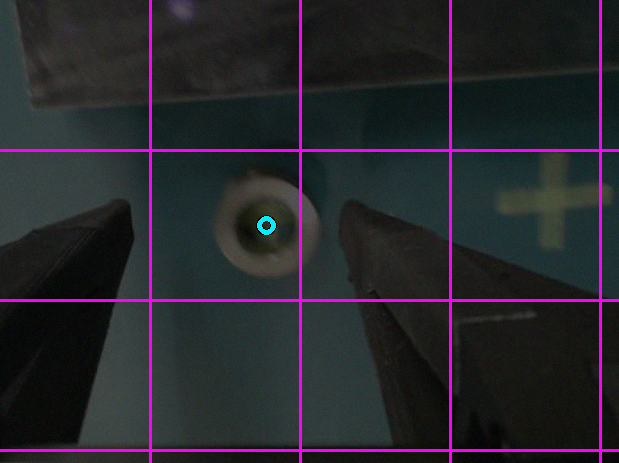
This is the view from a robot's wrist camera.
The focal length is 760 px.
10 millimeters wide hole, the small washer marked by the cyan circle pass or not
No
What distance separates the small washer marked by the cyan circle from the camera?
191 millimeters
